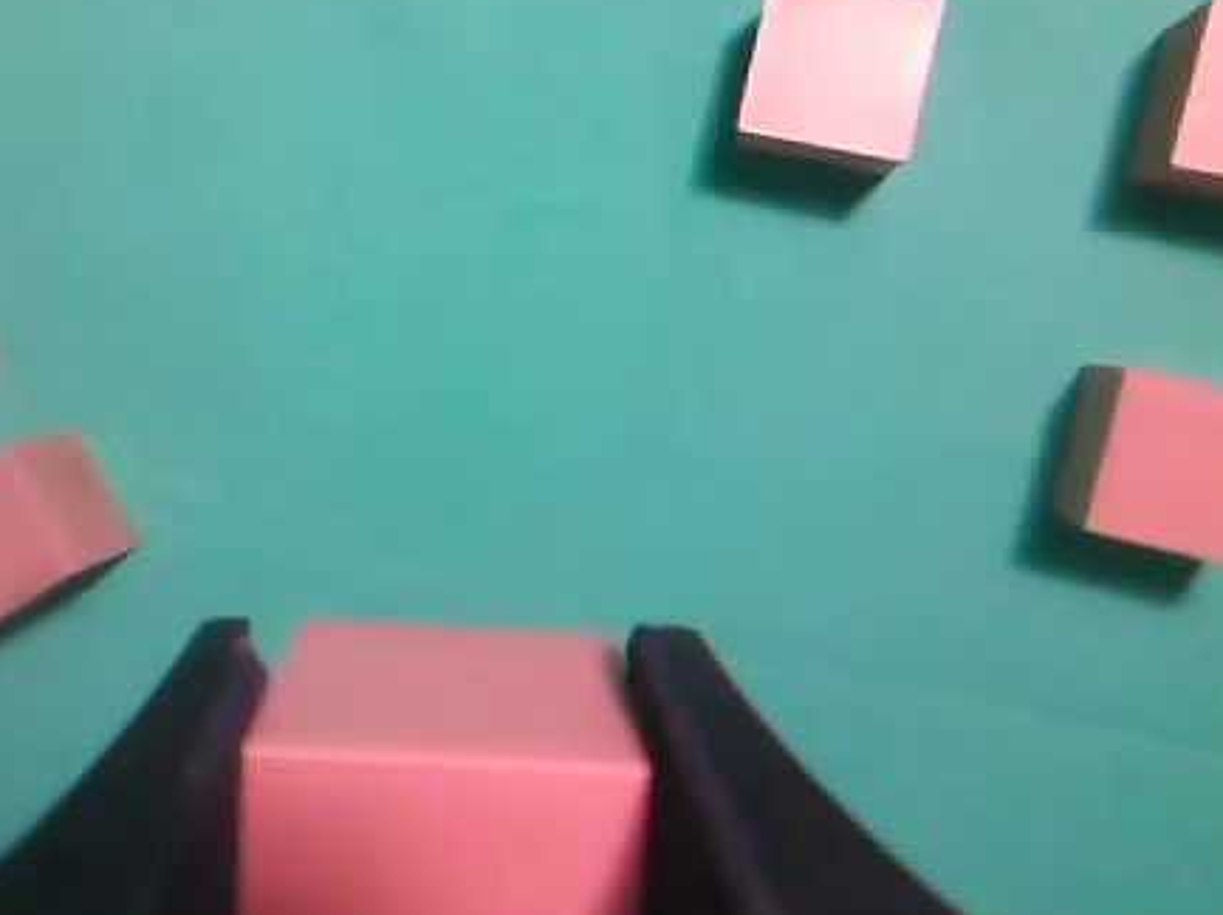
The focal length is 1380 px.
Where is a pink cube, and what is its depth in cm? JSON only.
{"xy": [447, 783], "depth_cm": 9.9}
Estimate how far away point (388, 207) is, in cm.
29.6
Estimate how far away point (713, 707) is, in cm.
10.1
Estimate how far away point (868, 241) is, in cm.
27.5
